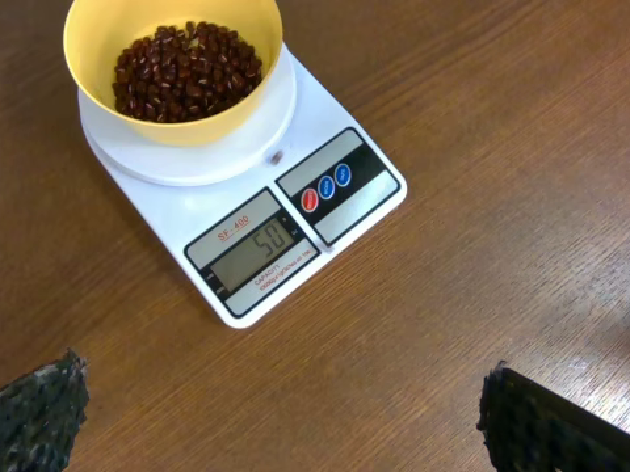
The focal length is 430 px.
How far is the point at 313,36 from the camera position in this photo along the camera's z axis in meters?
0.341

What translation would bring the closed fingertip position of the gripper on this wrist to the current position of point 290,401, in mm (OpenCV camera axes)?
(-9, 68, 166)

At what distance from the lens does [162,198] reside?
0.869 ft

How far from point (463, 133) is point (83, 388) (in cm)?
30.8

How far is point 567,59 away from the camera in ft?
1.176

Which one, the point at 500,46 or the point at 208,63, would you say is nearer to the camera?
the point at 208,63

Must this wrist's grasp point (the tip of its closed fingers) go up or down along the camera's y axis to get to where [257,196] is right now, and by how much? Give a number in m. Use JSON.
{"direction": "up", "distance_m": 0.060}

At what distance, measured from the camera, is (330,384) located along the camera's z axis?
26.6 cm

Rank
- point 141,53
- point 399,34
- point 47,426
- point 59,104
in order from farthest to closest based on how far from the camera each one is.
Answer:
1. point 399,34
2. point 59,104
3. point 141,53
4. point 47,426

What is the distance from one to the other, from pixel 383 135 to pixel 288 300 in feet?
0.467

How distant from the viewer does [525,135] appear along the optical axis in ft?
1.093

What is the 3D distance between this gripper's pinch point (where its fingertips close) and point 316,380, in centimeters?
18.1

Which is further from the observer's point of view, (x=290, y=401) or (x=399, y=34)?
(x=399, y=34)

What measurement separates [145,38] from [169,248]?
5.53 inches

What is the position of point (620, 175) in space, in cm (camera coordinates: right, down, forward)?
(22.9, -4.6, 33.2)

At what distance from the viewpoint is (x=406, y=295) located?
11.34 inches

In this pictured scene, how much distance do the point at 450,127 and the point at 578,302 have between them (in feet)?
0.498

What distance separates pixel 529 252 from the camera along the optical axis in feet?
1.004

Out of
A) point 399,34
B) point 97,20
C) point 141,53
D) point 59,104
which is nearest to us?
point 97,20

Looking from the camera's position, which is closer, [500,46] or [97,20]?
[97,20]

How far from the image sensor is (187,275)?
276mm

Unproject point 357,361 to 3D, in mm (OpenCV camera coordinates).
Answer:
(27, 80, 272)

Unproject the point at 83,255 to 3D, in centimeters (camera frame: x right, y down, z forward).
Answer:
(-15.4, 1.3, 27.3)

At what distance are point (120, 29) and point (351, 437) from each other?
0.290 metres

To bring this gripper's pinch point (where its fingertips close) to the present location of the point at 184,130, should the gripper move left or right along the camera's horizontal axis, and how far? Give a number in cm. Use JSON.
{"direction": "left", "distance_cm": 6.2}

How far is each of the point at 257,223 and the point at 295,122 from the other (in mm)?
76

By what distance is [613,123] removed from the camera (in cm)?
34.4
